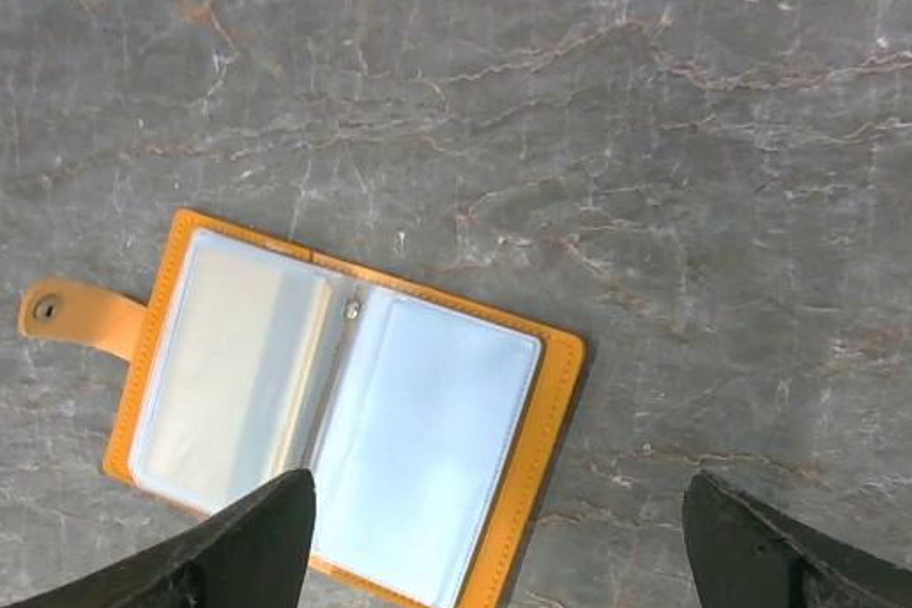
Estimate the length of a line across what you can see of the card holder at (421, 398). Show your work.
Physical size ~ 17.8 cm
Edges: (21, 309), (536, 491)
Size in pixels = sqrt((536 - 21)**2 + (491 - 309)**2) = 546 px
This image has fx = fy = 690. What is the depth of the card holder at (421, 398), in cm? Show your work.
Depth = focal length * physical size / size in pixels = 690 * 17.8 / 546 = 22.5 cm
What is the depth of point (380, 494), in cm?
23.0
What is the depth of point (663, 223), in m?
0.22
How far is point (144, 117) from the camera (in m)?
0.26
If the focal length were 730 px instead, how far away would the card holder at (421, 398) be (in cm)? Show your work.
Depth = focal length * physical size / size in pixels = 730 * 17.8 / 546 = 23.8 cm
